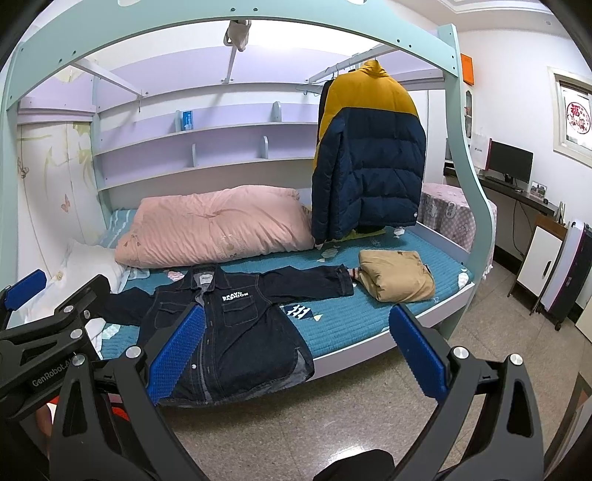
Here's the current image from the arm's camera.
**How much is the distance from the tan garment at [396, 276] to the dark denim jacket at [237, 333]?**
approximately 58.0 cm

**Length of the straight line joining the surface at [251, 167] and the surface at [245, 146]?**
approximately 14.8 cm

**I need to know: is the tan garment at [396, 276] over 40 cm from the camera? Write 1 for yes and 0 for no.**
1

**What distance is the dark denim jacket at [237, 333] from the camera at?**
approximately 65.4 cm

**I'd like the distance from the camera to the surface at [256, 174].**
approximately 149.0 cm

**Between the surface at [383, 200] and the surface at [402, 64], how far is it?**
approximately 85.4 cm

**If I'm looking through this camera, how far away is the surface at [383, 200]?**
approximately 100.9 cm

